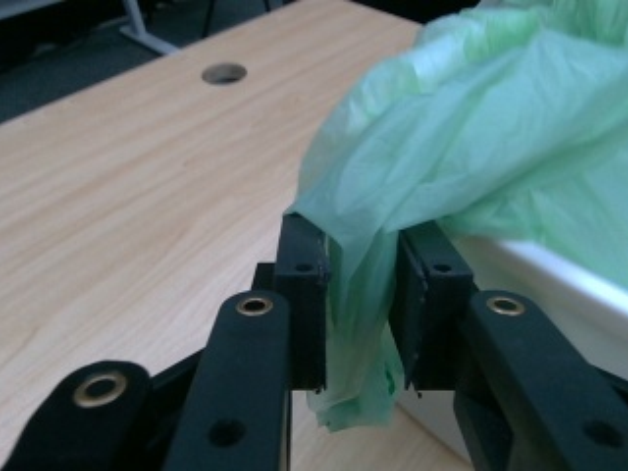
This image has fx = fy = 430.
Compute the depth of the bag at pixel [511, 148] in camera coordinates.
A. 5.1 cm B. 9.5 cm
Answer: B
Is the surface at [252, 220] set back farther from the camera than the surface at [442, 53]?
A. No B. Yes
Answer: B
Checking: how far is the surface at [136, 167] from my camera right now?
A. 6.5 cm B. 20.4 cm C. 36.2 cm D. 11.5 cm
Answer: C
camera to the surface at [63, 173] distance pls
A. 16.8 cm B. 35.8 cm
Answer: B
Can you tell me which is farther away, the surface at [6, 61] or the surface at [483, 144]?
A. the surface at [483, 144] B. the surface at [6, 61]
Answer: B
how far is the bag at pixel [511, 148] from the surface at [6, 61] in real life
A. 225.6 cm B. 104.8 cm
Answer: A
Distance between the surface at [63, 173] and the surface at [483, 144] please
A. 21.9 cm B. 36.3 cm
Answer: B
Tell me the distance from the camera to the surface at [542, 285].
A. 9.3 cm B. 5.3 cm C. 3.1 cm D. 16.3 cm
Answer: A
